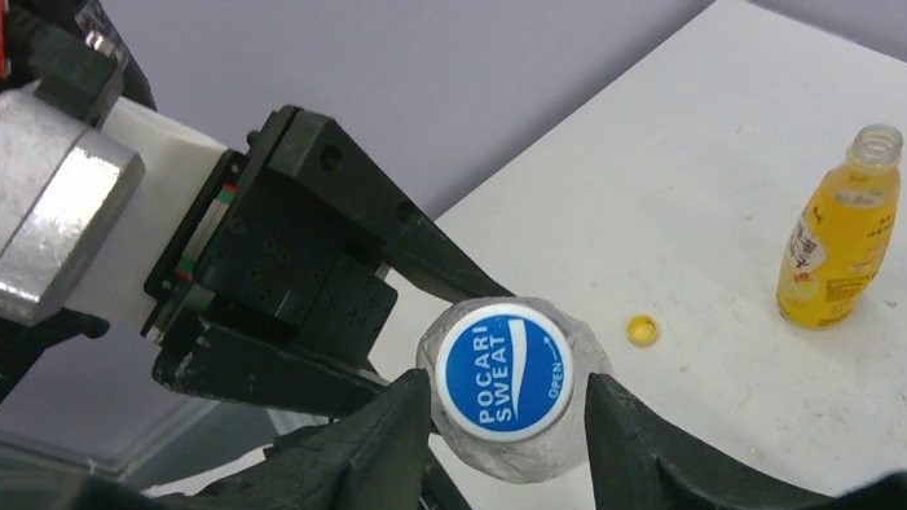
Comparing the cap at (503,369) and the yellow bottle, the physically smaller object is the cap.
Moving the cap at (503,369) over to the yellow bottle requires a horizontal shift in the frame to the right.
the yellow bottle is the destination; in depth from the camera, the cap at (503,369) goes farther
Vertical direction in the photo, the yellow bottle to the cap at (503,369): down.
